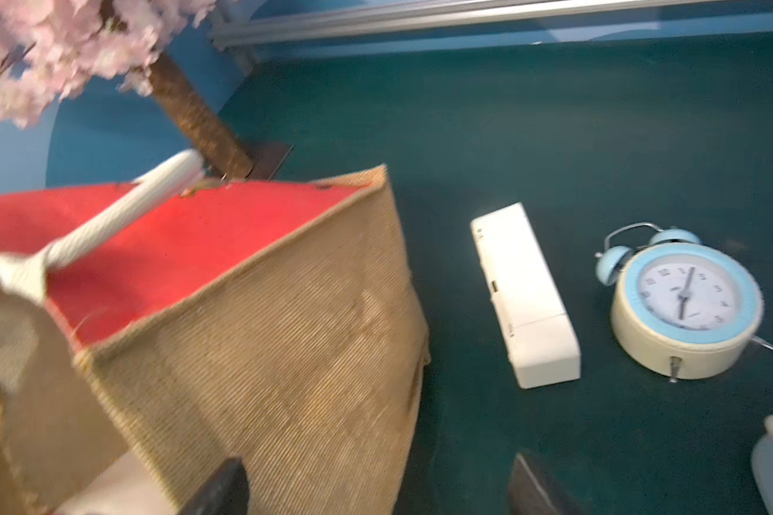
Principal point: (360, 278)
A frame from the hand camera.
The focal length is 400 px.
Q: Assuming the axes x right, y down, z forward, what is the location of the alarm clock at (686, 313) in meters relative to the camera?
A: (0.233, 0.030, 0.285)
